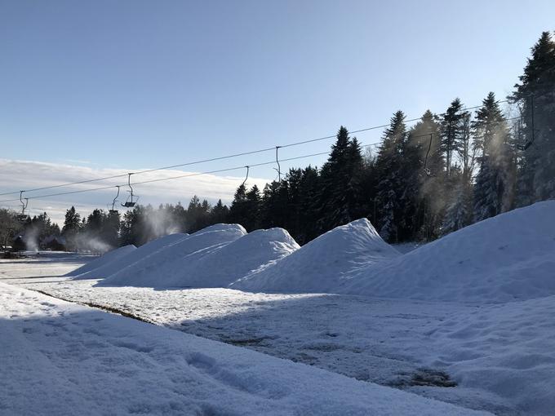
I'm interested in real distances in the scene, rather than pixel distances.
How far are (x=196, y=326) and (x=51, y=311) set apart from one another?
327 cm

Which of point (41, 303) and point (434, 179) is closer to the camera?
point (41, 303)

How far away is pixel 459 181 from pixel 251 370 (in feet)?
139

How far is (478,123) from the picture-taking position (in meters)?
39.7

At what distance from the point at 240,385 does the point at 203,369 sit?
2.36 ft

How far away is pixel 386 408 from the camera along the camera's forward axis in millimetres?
3396

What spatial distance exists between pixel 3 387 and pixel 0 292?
10909mm

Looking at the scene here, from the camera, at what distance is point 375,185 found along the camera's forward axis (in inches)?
1849

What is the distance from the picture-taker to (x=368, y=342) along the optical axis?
6688mm

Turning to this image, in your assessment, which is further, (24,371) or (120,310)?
(120,310)

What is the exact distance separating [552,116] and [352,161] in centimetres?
2117

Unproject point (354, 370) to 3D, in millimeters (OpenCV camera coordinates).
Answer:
(942, 1989, 5129)

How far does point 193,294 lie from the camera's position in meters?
14.5

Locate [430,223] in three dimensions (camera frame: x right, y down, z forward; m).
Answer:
(15.81, 1.56, 43.38)

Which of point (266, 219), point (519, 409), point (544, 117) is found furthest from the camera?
point (266, 219)

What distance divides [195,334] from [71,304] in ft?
14.4

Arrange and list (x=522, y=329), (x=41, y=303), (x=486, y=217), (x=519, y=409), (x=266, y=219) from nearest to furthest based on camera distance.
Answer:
(x=519, y=409), (x=522, y=329), (x=41, y=303), (x=486, y=217), (x=266, y=219)

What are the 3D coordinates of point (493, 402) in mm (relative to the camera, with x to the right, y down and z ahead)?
(2120, 1912, 4125)

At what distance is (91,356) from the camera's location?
511 centimetres

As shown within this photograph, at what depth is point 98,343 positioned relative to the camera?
19.1 feet

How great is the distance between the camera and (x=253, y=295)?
13992 millimetres

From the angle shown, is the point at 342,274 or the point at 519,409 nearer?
the point at 519,409

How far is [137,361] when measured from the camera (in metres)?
4.84
